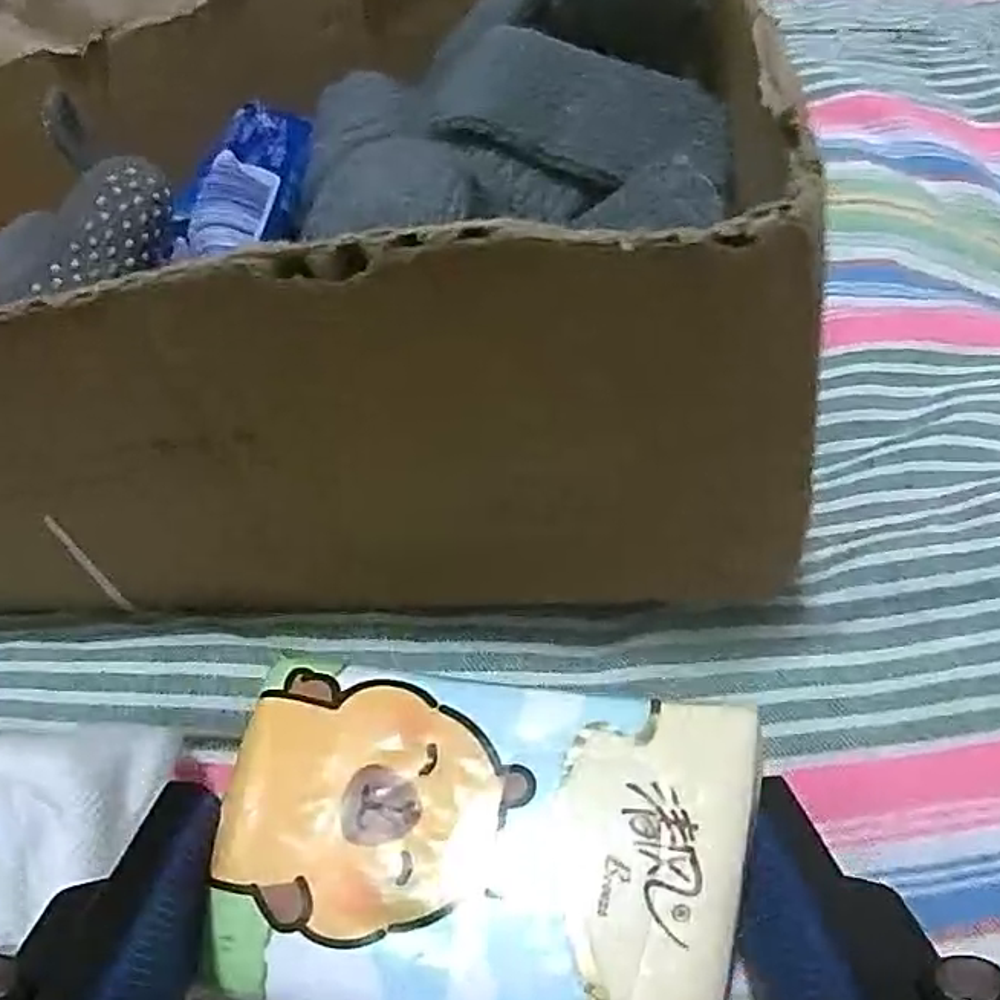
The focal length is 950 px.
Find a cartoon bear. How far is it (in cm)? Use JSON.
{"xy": [364, 789], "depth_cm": 10.6}
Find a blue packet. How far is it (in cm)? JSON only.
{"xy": [245, 190], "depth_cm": 15.2}
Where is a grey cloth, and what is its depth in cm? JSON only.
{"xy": [584, 113], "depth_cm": 15.0}
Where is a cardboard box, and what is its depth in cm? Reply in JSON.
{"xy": [500, 410], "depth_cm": 10.7}
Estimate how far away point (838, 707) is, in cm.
13.2
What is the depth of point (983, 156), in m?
0.208
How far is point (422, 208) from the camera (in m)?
0.130
